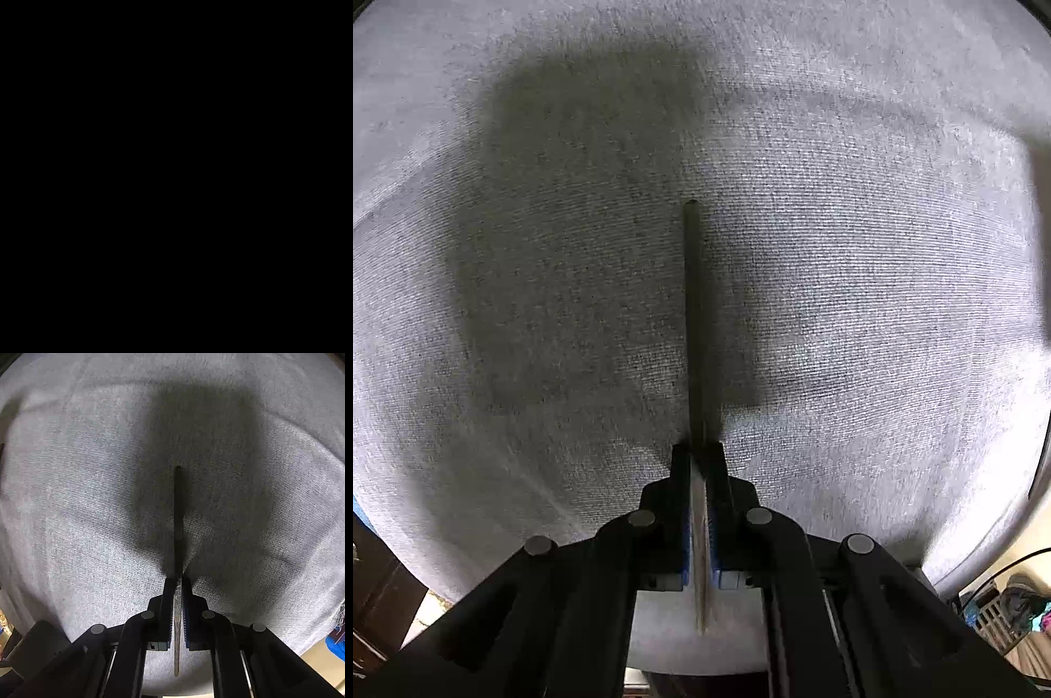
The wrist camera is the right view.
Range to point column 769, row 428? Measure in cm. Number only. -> 11
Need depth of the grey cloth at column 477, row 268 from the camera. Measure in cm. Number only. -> 9
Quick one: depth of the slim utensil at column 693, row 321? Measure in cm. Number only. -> 10
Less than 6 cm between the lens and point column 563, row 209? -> No
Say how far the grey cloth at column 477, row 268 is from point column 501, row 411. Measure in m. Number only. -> 0.05
